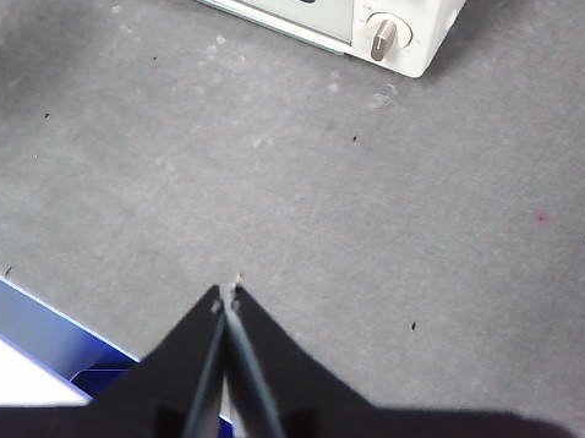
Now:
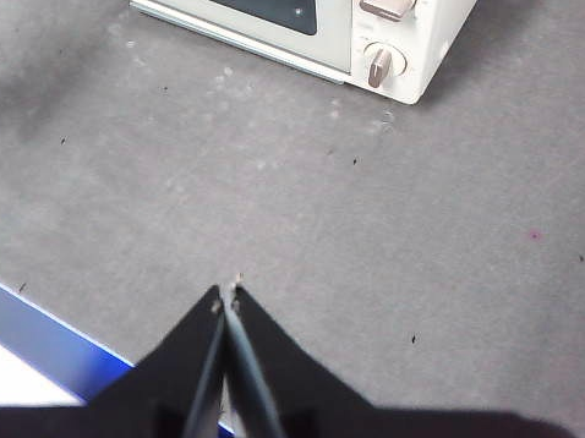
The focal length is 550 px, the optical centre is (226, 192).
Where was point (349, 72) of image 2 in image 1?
[350, 43]
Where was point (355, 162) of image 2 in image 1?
[355, 139]
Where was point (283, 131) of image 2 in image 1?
[279, 105]
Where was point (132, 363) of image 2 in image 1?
[127, 354]
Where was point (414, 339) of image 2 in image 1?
[414, 326]
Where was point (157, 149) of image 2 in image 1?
[146, 125]
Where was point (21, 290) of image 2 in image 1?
[7, 274]
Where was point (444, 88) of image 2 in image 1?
[450, 59]
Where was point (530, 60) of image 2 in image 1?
[542, 29]
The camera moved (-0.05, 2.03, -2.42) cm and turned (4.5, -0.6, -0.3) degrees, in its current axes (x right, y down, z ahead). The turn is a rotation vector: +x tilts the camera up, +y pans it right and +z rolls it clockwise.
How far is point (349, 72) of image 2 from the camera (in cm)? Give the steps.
Match in image 1: (350, 43)
Lens distortion: small
With the camera's turn undone = (350, 43) rotated by (-4.5, 0.6, 0.3) degrees = (354, 89)
Disparity in y = 89 − 72 = 17 px
Pixels from centre = 89 − 192 = -103 px
Depth = (focal length × move down − pixels from centre × move ahead) / disparity = (550 × 2.03 − (-103) × (-2.42)) / 17 = (1116.5 − 249.26) / 17 = 867.24 / 17 = 51.0 cm
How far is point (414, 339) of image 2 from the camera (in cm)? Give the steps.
Match in image 1: (414, 326)
Lens distortion: small
With the camera's turn undone = (414, 326) rotated by (-4.5, 0.6, 0.3) degrees = (424, 374)
Disparity in y = 374 − 339 = 35 px
Pixels from centre = 374 − 192 = 182 px
Depth = (focal length × move down − pixels from centre × move ahead) / disparity = (550 × 2.03 − 182 × (-2.42)) / 35 = (1116.5 − (-440.44)) / 35 = 1556.94 / 35 = 44.5 cm
